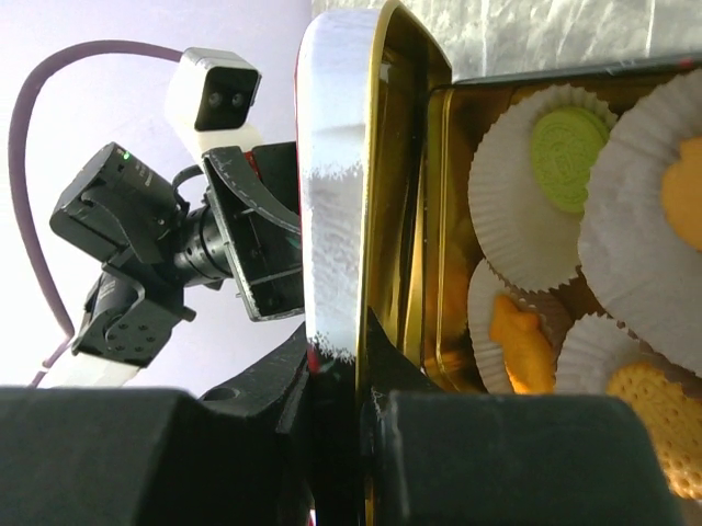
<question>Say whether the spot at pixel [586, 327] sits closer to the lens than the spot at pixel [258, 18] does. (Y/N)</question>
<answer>Y</answer>
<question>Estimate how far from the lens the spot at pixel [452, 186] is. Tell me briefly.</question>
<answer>235 millimeters from the camera.</answer>
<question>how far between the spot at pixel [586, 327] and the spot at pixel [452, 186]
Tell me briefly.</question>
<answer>Straight line: 99 millimeters.</answer>
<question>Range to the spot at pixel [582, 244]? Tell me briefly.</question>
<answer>It's roughly 166 millimeters from the lens.</answer>
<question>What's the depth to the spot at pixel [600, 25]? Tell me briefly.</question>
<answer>I'd say 176 millimeters.</answer>
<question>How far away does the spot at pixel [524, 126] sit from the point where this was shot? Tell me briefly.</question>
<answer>196 millimeters or so.</answer>
